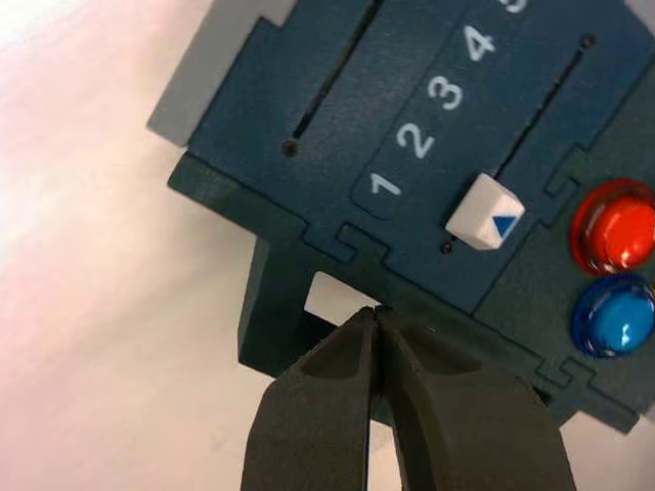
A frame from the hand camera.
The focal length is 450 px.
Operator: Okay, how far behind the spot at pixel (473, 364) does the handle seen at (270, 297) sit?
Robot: Roughly 37mm
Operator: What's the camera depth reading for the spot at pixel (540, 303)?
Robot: Roughly 142mm
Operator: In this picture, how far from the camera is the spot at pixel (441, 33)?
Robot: Roughly 112mm
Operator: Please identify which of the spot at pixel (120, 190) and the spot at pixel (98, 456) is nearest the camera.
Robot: The spot at pixel (120, 190)
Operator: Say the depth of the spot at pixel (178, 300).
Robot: Roughly 207mm
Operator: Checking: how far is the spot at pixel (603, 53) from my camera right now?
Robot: Roughly 121mm
